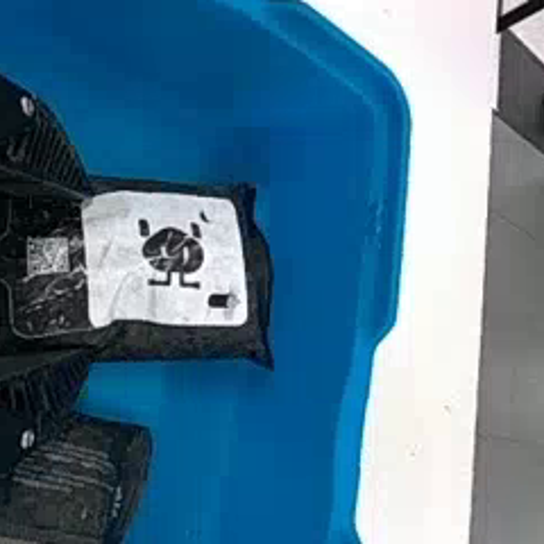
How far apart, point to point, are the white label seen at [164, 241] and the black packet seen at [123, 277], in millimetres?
23 mm
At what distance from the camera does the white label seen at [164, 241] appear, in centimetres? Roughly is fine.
21 cm
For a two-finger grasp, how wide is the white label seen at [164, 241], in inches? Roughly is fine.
3 in
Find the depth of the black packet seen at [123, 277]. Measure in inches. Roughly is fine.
8 in
